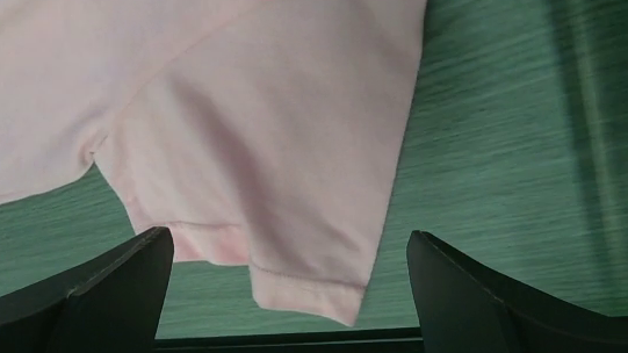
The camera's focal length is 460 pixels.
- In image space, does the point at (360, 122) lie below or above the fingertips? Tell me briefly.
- In the image, the point at (360, 122) is above the fingertips.
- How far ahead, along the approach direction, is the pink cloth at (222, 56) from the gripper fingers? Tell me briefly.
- 4.2 inches forward.
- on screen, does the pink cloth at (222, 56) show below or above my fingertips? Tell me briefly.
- The pink cloth at (222, 56) appears above the fingertips in the camera image.
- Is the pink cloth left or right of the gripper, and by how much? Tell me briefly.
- Roughly 1.3 inches to the left for the pink cloth.
